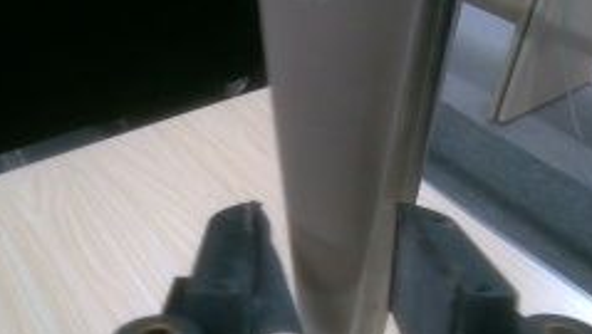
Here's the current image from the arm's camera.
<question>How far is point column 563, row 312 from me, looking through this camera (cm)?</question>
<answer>About 47.5 cm</answer>
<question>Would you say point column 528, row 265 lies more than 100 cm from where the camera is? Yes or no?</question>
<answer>No</answer>
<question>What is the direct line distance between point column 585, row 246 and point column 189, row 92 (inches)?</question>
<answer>About 55.3 in</answer>
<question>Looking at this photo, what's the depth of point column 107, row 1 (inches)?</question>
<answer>About 28.1 in</answer>
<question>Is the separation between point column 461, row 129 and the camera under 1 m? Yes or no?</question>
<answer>No</answer>
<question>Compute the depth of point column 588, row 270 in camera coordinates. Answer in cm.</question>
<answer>About 159.7 cm</answer>
